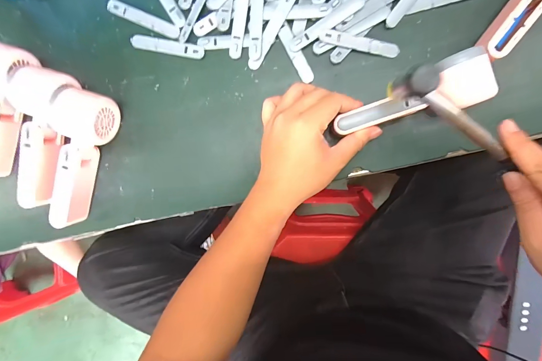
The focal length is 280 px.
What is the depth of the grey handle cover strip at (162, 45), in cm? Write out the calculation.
Edge pixels: (130, 40), (204, 53)
True span ≈ 9.4 cm
Span in pixels = √((204 − 130)² + (53 − 40)²) = 75 px
Distance = focal length × true span ÷ span in pixels = 280 × 9.4 ÷ 75 = 35.1 cm
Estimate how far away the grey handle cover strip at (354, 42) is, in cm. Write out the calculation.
Edge pixels: (320, 35), (399, 52)
True span ≈ 9.4 cm
Span in pixels = √((399 − 320)² + (52 − 35)²) = 81 px
Distance = focal length × true span ÷ span in pixels = 280 × 9.4 ÷ 81 = 32.5 cm
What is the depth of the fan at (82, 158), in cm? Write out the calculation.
Edge pixels: (95, 93), (51, 226)
True span ≈ 17.4 cm
Span in pixels = √((95 − 51)² + (226 − 93)²) = 140 px
Distance = focal length × true span ÷ span in pixels = 280 × 17.4 ÷ 140 = 34.8 cm
